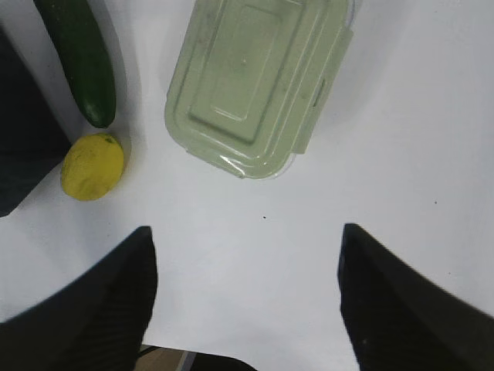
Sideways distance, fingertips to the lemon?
126 mm left
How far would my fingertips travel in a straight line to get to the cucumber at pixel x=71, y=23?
approx. 292 mm
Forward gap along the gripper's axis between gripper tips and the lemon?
approx. 204 mm
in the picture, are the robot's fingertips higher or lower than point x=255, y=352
higher
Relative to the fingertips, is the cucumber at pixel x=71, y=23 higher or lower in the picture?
higher
